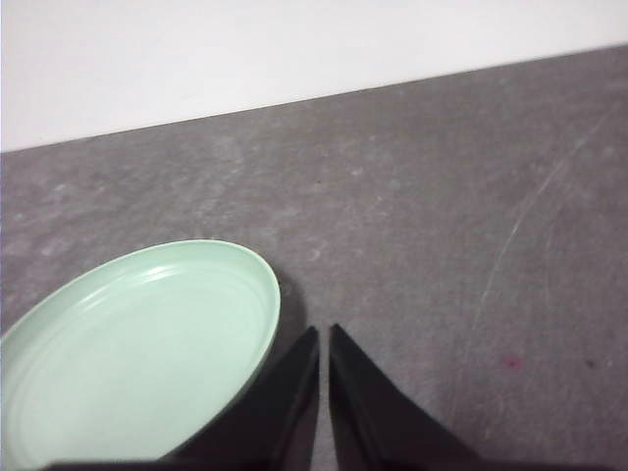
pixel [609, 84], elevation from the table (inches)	0.0
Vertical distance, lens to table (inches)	8.4
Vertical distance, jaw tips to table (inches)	4.7
